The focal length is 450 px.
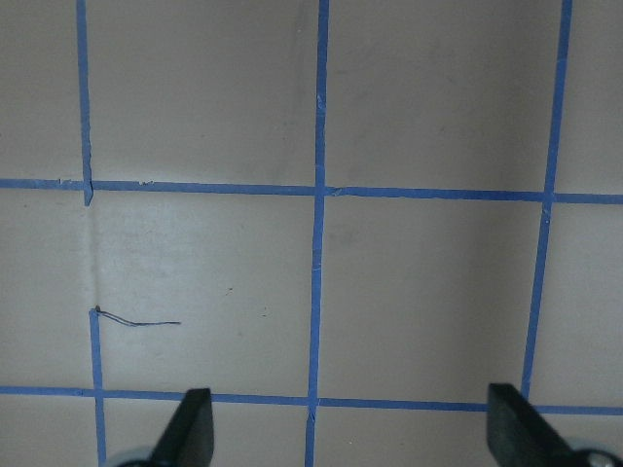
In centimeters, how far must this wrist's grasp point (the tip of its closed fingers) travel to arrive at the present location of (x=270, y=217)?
33.4

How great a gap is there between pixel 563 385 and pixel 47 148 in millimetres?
619

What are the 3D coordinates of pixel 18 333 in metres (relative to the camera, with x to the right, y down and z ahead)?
(-0.337, 0.116, 0.506)

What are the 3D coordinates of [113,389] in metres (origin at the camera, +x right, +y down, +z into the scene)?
(-0.234, 0.183, 0.516)

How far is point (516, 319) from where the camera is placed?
49.2 centimetres

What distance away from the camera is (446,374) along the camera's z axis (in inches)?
19.83

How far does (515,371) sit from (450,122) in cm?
28.5

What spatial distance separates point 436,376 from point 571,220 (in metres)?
0.22

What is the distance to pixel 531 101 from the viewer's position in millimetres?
454

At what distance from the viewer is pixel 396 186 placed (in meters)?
0.47

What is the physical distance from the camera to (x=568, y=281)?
1.587ft

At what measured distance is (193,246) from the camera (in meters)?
0.49

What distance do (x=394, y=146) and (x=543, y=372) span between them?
0.992ft

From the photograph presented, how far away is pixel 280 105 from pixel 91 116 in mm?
198

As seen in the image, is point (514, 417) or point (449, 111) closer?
point (514, 417)

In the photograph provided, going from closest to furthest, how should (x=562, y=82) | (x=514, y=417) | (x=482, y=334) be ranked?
(x=514, y=417), (x=562, y=82), (x=482, y=334)

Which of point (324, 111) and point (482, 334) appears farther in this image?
point (482, 334)

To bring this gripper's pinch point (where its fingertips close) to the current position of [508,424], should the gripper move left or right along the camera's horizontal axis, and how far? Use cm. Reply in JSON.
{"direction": "right", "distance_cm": 4.4}

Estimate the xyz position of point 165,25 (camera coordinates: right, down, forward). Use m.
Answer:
(-0.151, -0.205, 0.449)

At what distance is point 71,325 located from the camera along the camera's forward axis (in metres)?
0.50

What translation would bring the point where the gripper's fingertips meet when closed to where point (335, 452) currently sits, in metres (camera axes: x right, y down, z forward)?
(0.010, 0.199, 0.363)

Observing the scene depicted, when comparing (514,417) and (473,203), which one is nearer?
(514,417)

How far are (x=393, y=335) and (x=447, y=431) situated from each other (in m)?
0.13

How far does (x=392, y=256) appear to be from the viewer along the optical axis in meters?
0.48

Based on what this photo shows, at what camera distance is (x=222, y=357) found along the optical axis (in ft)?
1.66

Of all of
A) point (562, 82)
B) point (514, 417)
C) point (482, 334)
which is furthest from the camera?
point (482, 334)

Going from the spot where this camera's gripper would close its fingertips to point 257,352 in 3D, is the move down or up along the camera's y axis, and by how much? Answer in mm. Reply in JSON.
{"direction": "down", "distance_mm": 77}
